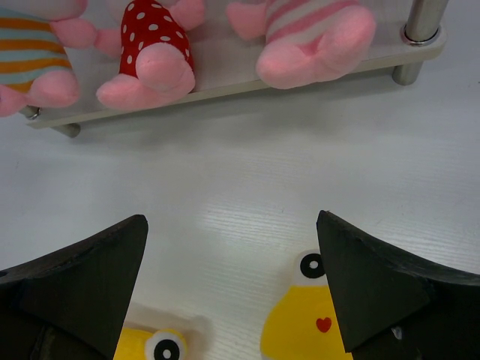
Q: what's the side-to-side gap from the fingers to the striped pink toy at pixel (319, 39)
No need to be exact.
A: 6 cm right to line up with the striped pink toy at pixel (319, 39).
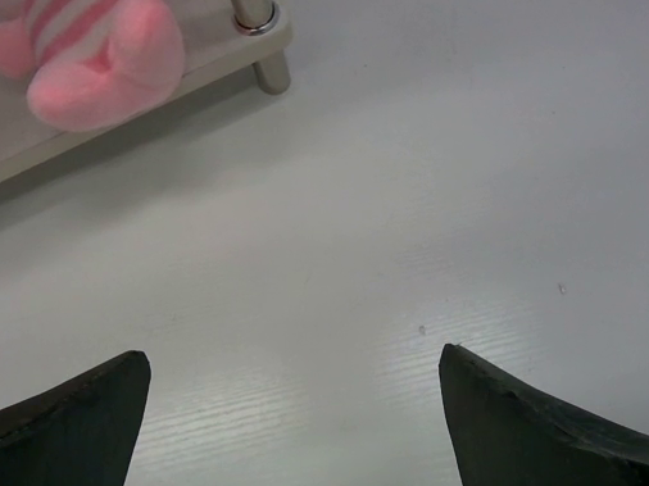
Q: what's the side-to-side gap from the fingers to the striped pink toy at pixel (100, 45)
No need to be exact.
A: 10 cm left to line up with the striped pink toy at pixel (100, 45).
